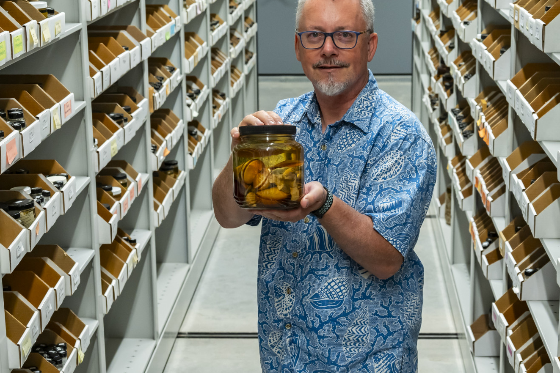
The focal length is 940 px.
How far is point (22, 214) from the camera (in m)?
2.916
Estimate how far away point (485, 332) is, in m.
4.605
